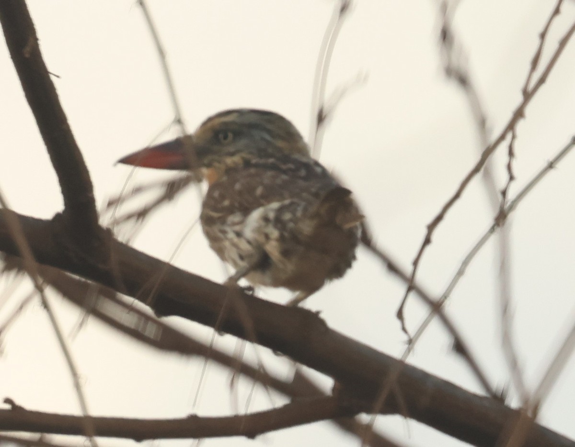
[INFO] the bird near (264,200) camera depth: 0.46 m
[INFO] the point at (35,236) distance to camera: 0.38 m
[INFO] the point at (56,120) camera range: 0.36 m
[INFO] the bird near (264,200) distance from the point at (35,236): 0.11 m
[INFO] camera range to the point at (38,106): 0.35 m
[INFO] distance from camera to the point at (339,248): 0.45 m
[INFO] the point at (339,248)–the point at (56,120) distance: 0.13 m
